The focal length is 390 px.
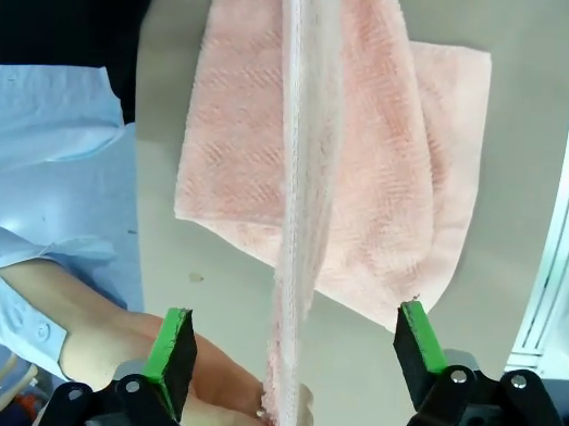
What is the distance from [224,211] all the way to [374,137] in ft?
0.75

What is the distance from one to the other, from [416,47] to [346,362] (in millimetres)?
453

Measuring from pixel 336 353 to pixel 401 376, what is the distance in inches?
4.28

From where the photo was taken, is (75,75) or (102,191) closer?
(75,75)

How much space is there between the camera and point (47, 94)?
40.7 centimetres

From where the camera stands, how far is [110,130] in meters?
0.45

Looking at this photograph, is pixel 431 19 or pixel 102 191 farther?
pixel 102 191

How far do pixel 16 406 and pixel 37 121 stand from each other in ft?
9.49

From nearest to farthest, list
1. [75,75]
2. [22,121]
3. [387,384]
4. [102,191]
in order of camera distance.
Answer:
1. [22,121]
2. [75,75]
3. [387,384]
4. [102,191]

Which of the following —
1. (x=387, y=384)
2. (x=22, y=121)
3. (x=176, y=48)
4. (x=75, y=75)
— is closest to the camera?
(x=22, y=121)

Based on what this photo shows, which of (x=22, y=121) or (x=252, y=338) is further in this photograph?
(x=252, y=338)

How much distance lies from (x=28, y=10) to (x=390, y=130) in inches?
17.91

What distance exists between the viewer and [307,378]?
593mm

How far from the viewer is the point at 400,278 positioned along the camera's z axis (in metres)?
0.51

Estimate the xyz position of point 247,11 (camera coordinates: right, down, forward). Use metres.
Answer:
(-0.049, -0.261, 0.465)

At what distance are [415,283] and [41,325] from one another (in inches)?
17.31

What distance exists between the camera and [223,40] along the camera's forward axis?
0.48 metres

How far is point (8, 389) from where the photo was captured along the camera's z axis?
2196 millimetres

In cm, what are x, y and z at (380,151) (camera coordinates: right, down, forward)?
(11.7, -7.5, 47.1)

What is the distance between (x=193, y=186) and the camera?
551mm

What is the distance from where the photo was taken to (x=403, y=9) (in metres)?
0.42

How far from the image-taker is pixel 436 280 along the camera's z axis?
49.4 centimetres

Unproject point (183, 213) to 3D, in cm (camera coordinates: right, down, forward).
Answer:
(-14.8, 0.1, 56.5)
